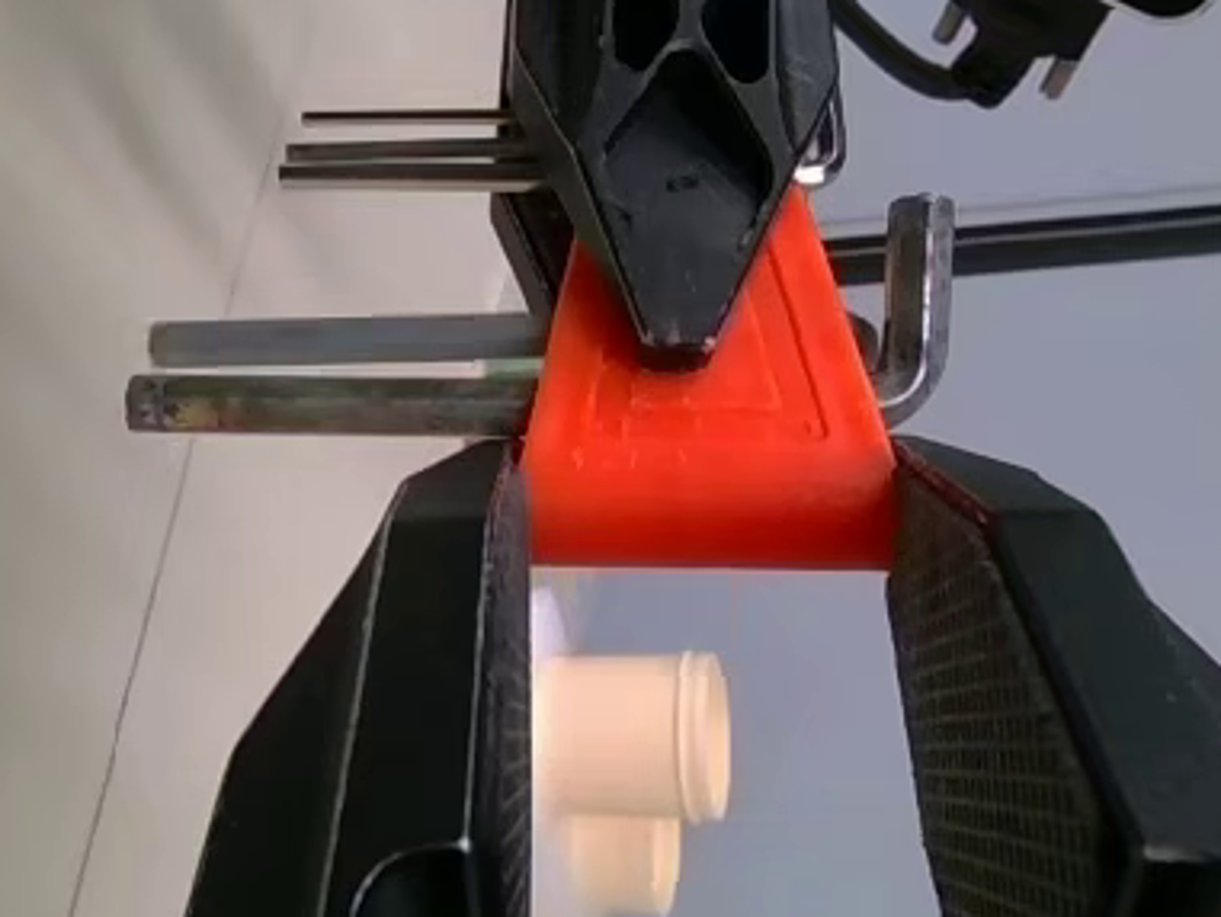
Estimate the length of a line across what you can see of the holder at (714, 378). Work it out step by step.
Actual size ≈ 2.5 cm
Opposite edges: (543, 378), (870, 378)
Size in the image = 870 - 543 = 327 px
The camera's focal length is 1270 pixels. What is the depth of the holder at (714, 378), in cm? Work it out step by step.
Distance from the camera = focal length · actual size / size in the image = 1270 · 2.5 / 327 = 9.7 cm
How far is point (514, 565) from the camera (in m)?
0.083
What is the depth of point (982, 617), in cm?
7.3
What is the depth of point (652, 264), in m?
0.100
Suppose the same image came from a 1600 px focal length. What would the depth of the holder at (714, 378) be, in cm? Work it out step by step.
Distance from the camera = focal length · actual size / size in the image = 1600 · 2.5 / 327 = 12.2 cm
